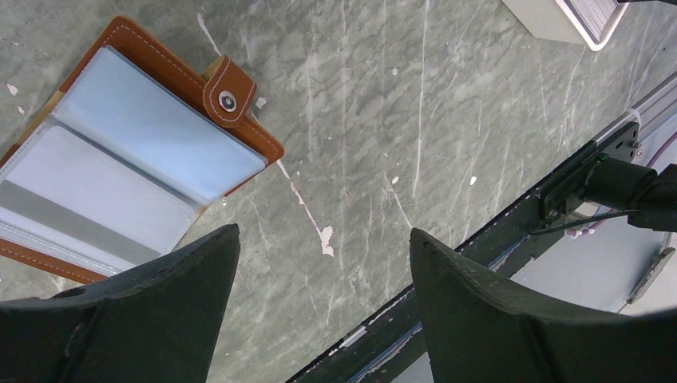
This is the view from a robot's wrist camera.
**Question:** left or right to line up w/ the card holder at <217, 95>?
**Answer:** For alignment with the card holder at <217, 95>, the direction of travel is left.

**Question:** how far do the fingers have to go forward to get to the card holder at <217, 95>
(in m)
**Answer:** For the fingertips to be even with the card holder at <217, 95>, the arm must advance 0.048 m.

